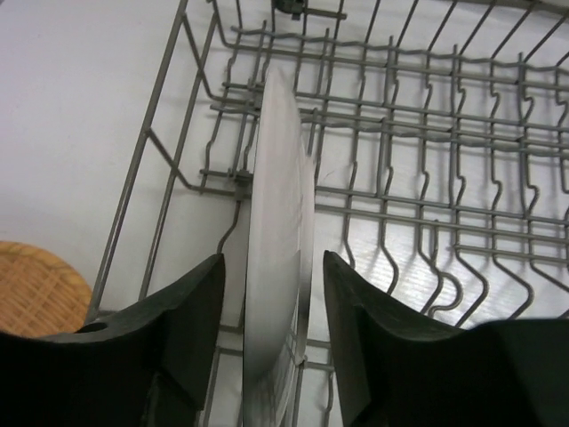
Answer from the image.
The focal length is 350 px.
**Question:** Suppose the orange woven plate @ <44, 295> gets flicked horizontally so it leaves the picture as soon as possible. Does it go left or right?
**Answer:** left

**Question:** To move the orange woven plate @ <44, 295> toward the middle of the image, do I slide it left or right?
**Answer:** right

